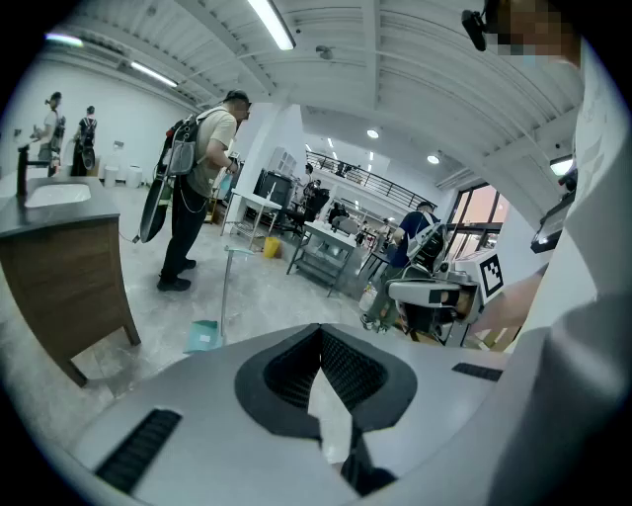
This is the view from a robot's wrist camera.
point [412, 289] z distance from camera	18cm
point [318, 264] depth (from camera)	218cm
point [289, 196] distance to camera	292cm
point [252, 154] observed depth	218cm
which nearer point [323, 199] vs point [296, 134]	point [323, 199]
distance camera to point [222, 205]	266cm
